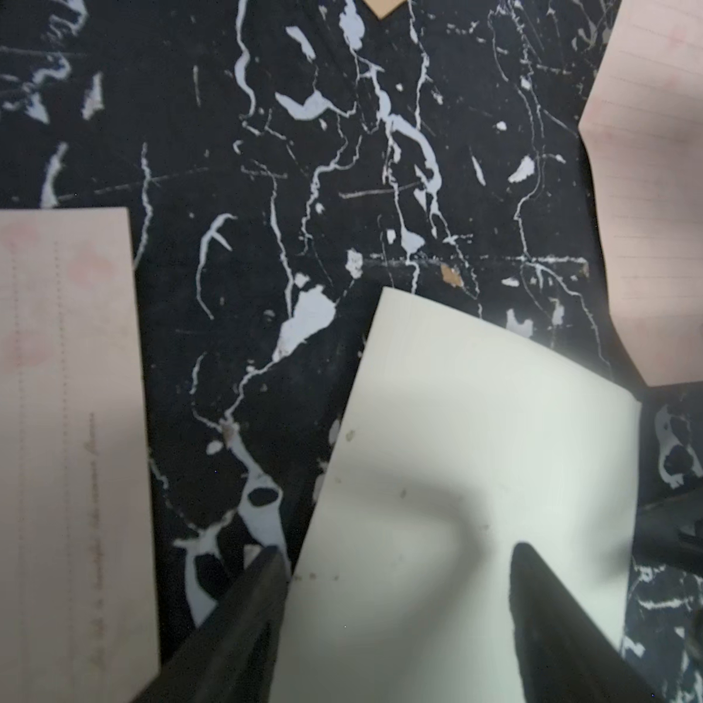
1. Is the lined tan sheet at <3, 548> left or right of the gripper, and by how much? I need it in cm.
left: 8.2 cm
